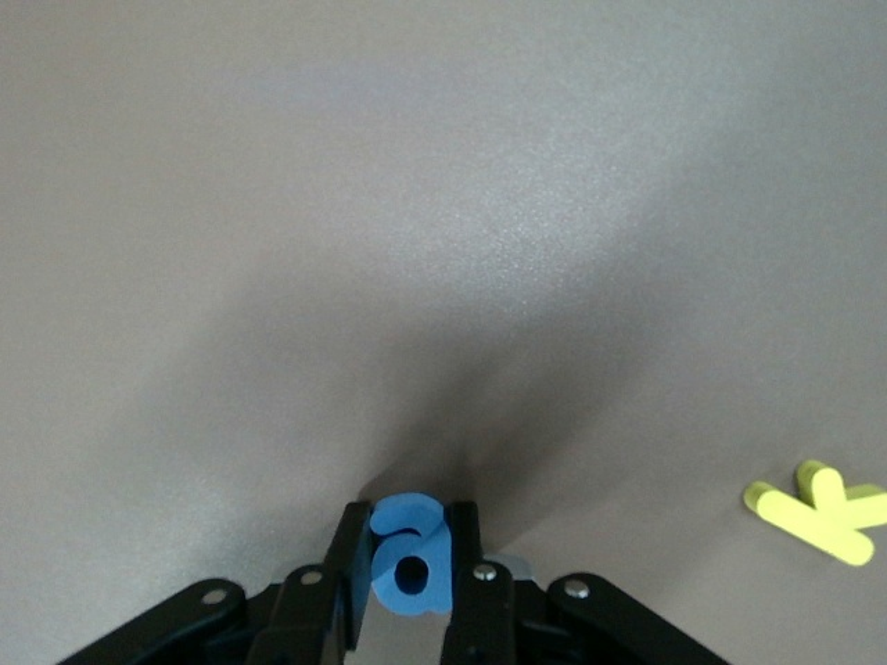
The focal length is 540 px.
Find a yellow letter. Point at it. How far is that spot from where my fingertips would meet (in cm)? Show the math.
Where the fingertips would meet: pixel (411, 529), depth ≈ 16.4 cm
Yellow letter: pixel (817, 510), depth ≈ 14.2 cm
Ahead = object depth - fingertip depth = 14.2 - 16.4 = -2.2 cm
Right of the fingertips ≈ 11.0 cm
Down from the fingertips ≈ -1.3 cm
Straight-line distance = √(ahead² + right² + down²) = √((-2.2)² + 11.0² + (-1.3)²) = 11.3 cm
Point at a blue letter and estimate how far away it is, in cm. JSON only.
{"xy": [409, 557], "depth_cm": 14.6}
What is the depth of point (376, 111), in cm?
15.0
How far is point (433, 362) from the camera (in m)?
0.154
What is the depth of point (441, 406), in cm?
15.4
